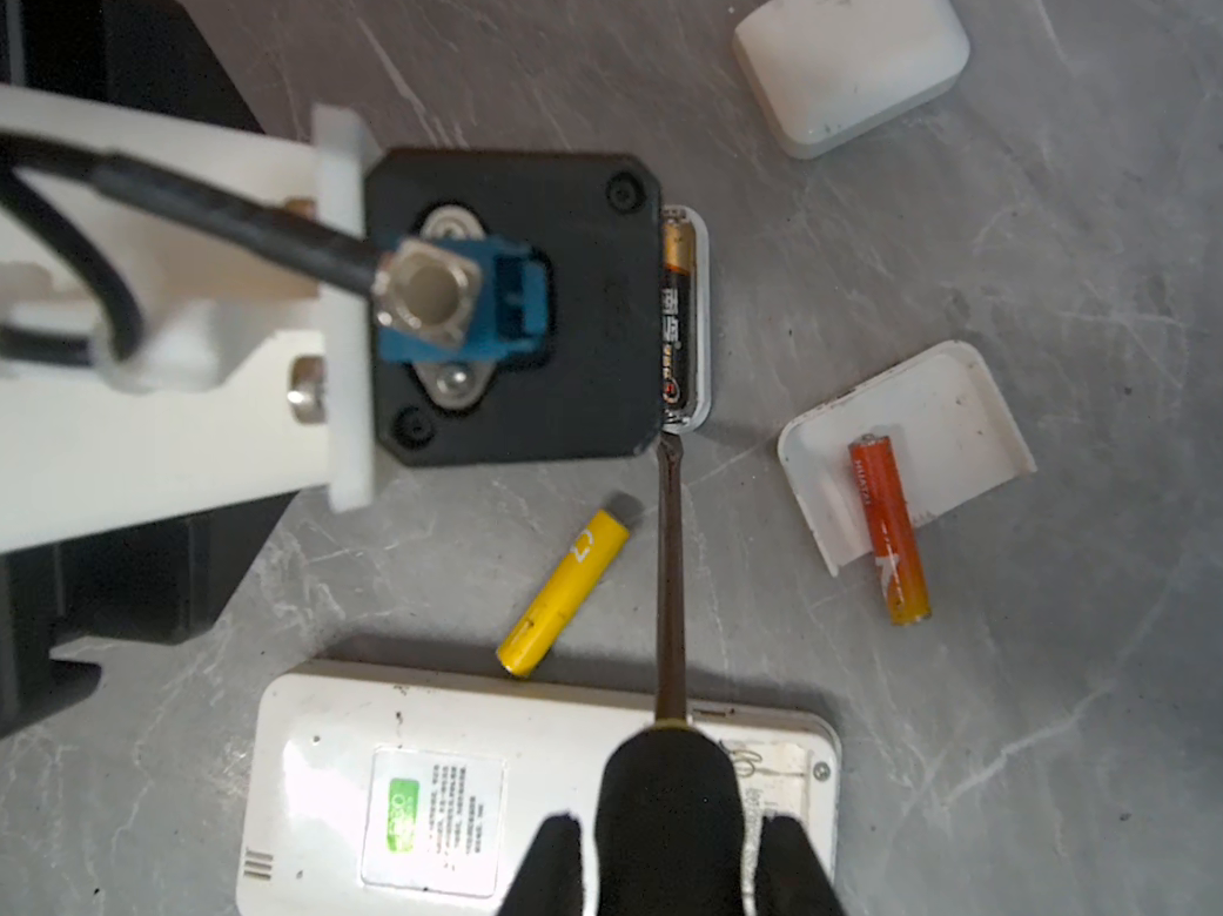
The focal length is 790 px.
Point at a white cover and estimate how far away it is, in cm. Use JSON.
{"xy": [945, 421], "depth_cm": 20.1}
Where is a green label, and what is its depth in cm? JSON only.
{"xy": [423, 808], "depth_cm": 18.1}
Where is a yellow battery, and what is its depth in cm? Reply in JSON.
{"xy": [562, 594], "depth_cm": 19.4}
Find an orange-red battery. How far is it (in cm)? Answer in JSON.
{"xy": [886, 536], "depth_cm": 19.2}
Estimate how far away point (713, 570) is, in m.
0.202
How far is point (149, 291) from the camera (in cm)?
7.6
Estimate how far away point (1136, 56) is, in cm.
21.2
